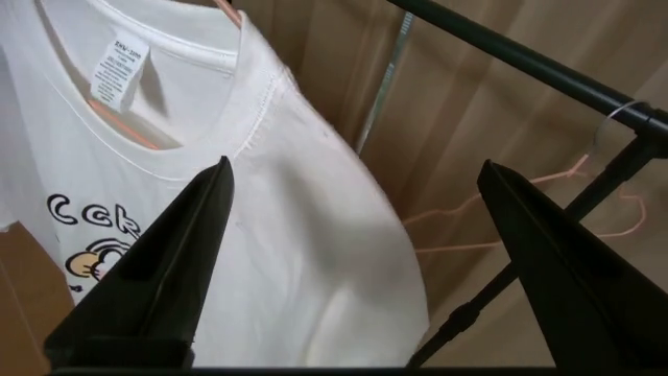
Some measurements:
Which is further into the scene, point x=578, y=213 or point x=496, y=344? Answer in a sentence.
Between point x=496, y=344 and point x=578, y=213, the one that lies farther from the camera is point x=496, y=344.

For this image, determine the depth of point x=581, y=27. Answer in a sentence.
The camera sees point x=581, y=27 at a depth of 49.6 cm.

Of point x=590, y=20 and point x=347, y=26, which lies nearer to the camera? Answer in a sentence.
Between point x=590, y=20 and point x=347, y=26, the lens is nearest to point x=590, y=20.

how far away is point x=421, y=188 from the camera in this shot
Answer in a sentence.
The estimated depth of point x=421, y=188 from the camera is 76.3 cm.

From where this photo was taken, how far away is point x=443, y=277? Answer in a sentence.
Seen from the camera, point x=443, y=277 lies at a depth of 86.6 cm.

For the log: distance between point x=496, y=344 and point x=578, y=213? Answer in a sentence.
Point x=496, y=344 and point x=578, y=213 sit about 61.5 cm from each other.

